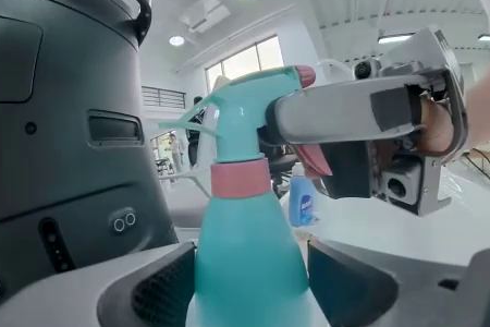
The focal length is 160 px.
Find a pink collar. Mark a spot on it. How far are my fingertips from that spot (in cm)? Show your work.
Where the fingertips would meet: pixel (259, 240), depth ≈ 11.0 cm
Pink collar: pixel (243, 179), depth ≈ 9.6 cm
Ahead = object depth − fingertip depth = 9.6 − 11.0 = -1.4 cm
Right of the fingertips ≈ -1.1 cm
Down from the fingertips ≈ -4.5 cm
Total distance = √(ahead² + right² + down²) = √((-1.4)² + (-1.1)² + (-4.5)²) = 4.8 cm
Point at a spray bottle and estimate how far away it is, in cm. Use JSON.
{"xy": [250, 290], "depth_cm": 8.3}
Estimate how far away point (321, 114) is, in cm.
6.2
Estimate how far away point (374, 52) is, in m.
2.82
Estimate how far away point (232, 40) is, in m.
4.83
